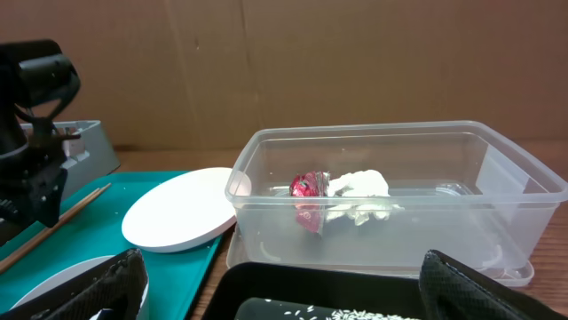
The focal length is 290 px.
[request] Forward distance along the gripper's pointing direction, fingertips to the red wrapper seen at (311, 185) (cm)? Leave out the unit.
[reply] 28.2
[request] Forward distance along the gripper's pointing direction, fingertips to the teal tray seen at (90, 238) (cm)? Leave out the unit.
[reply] 24.9
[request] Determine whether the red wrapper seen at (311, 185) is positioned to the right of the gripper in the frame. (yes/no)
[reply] Yes
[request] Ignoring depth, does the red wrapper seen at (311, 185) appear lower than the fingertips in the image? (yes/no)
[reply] No
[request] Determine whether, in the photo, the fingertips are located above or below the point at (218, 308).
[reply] Above
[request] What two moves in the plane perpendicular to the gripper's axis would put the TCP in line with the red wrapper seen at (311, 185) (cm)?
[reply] 4.0 to the right and 13.1 down
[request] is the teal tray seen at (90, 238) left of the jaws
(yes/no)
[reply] Yes
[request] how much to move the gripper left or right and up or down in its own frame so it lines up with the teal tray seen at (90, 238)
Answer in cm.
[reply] 27.5 to the left and 20.1 down
